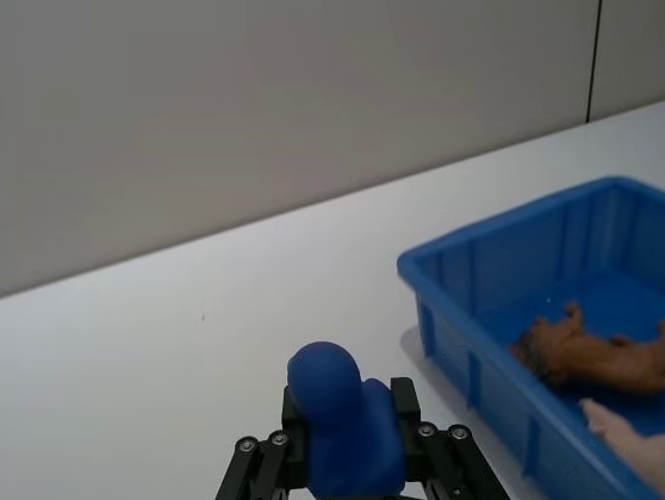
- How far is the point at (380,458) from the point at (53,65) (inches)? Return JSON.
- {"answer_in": 15.7}
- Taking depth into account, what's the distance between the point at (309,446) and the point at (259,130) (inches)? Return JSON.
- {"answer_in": 14.1}
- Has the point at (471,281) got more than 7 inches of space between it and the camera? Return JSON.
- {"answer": true}
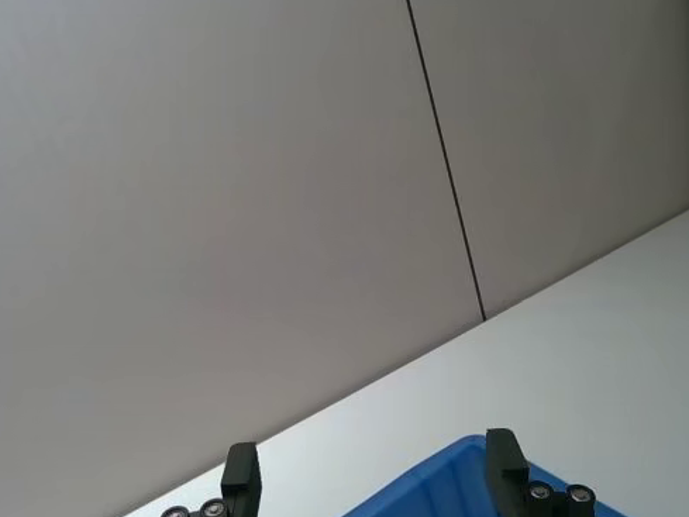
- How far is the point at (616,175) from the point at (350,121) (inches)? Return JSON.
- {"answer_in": 15.3}
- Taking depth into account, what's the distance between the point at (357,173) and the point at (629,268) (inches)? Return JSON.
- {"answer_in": 14.6}
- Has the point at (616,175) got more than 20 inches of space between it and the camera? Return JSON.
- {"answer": true}
